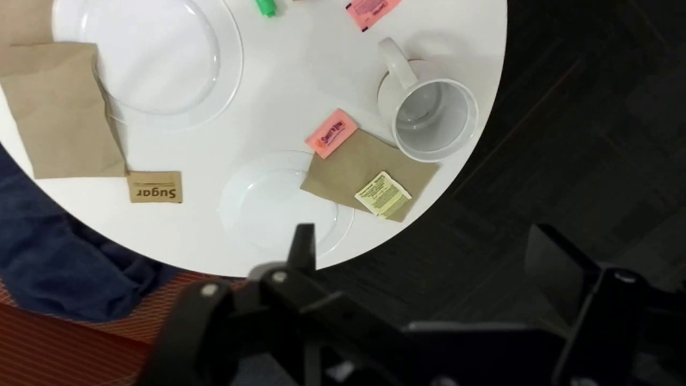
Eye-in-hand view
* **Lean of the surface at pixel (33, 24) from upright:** 86°
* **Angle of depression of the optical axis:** 59°
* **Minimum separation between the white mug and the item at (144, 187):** 26.3 cm
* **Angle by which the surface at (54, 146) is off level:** 4°
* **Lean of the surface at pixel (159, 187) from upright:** 90°
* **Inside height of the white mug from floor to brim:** 9.8 cm
